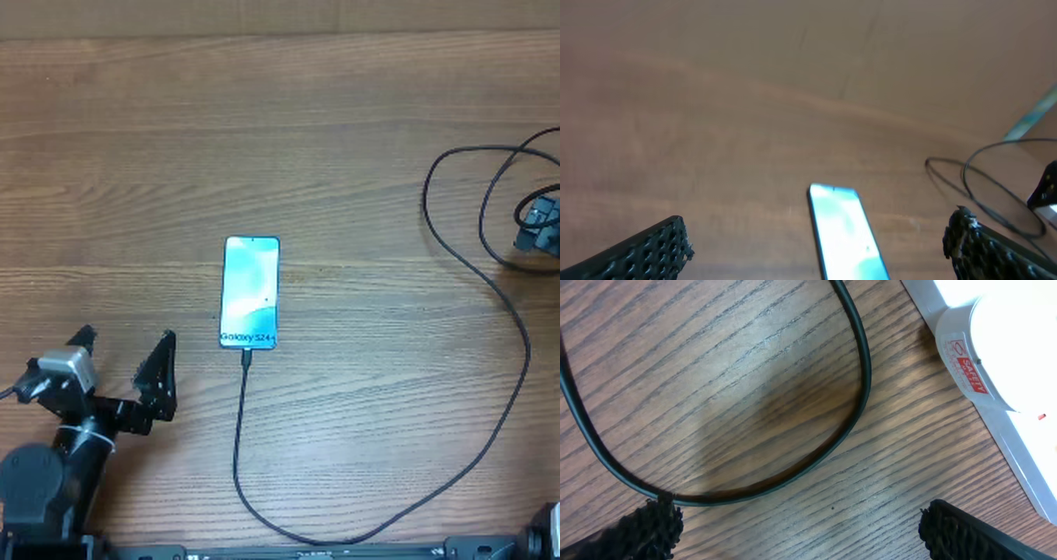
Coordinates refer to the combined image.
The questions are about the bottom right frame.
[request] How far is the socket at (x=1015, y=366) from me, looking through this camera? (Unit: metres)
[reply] 0.088
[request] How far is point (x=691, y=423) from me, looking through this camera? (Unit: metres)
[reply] 0.137
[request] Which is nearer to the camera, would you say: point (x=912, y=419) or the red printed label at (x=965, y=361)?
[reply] red printed label at (x=965, y=361)
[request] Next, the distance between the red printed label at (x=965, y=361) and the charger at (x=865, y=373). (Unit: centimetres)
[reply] 4.8
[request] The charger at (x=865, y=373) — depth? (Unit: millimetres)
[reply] 134
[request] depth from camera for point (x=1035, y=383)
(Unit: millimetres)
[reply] 89
